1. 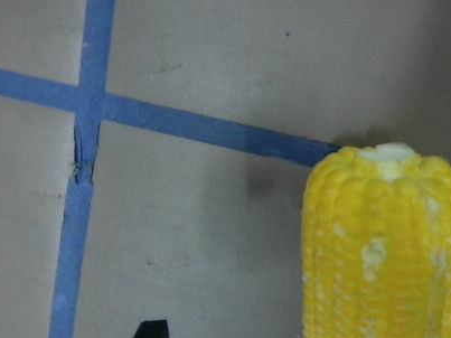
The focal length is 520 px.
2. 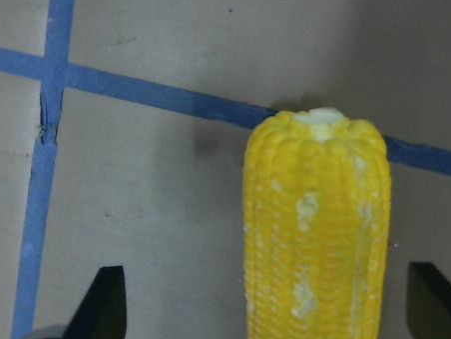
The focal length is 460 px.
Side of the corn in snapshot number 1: right.
